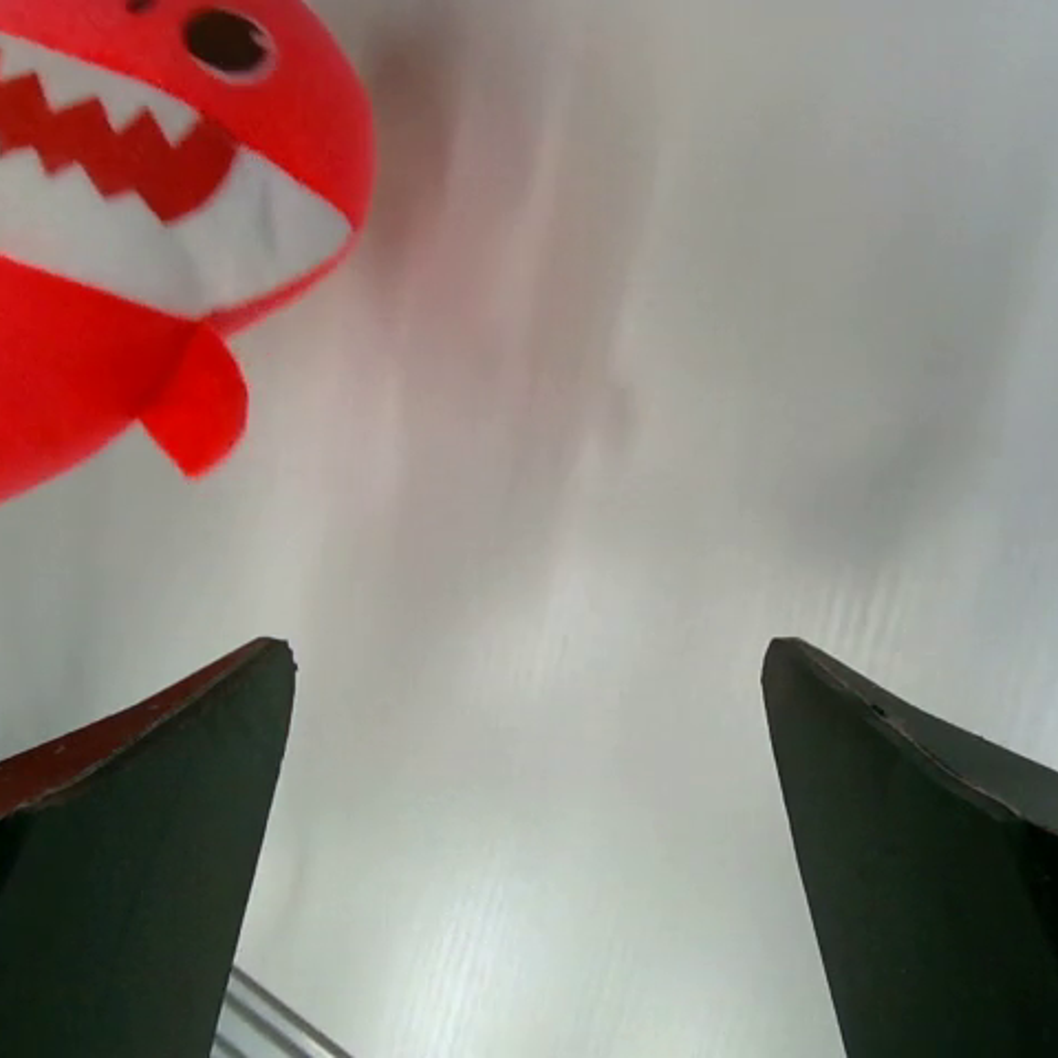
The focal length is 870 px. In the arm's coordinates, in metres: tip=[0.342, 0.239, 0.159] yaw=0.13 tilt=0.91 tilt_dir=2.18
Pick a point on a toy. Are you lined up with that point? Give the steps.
Toy: at (148, 166)
Where the gripper would land, going straight down: (765, 564)
Offset right in the image ≈ -0.114 m
Offset up in the image ≈ 0.103 m
Image right, in the arm's axes = (cos(yaw), sin(yaw)) = (cos(0.13), sin(0.13)) = (0.992, 0.130)
Image up, in the arm's axes = (-sin(yaw), cos(yaw)) = (-0.130, 0.992)
Move = offset right × image right + offset up × image up = -0.114 × (0.992, 0.130) + 0.103 × (-0.130, 0.992) = (-0.126, 0.087) m
Target = tip + move = (0.342, 0.239) + (-0.126, 0.087) = (0.216, 0.326) m
Distance to move = √((-0.126)² + 0.087²) = 0.153 m
Lined up (within 0.02 m)? 0.153 ≥ 0.02, so no
